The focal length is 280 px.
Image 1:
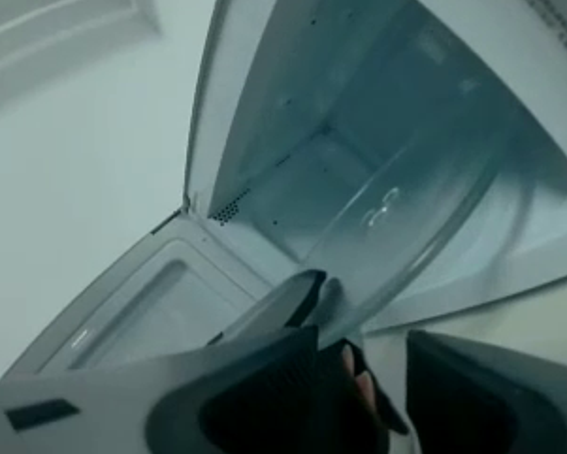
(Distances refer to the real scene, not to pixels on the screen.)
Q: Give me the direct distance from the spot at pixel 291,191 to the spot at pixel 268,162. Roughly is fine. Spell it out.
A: forty-eight millimetres
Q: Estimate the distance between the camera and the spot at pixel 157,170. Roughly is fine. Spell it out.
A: five hundred seventy-nine millimetres
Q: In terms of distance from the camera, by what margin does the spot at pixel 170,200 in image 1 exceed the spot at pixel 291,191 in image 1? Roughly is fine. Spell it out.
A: two hundred one millimetres
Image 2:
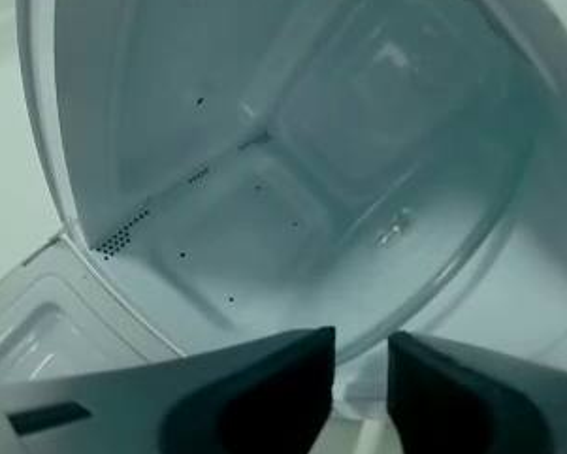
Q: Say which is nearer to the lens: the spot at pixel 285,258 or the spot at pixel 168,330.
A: the spot at pixel 168,330
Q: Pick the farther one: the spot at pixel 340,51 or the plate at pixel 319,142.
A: the plate at pixel 319,142
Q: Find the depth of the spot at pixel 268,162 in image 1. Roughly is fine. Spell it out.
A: three hundred thirty-eight millimetres
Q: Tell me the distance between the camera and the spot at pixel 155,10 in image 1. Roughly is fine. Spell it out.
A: six hundred sixty-three millimetres
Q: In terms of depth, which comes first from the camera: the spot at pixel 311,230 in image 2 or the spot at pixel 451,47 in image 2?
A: the spot at pixel 451,47 in image 2
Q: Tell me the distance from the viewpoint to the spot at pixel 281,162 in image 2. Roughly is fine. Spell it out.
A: three hundred fifty-eight millimetres
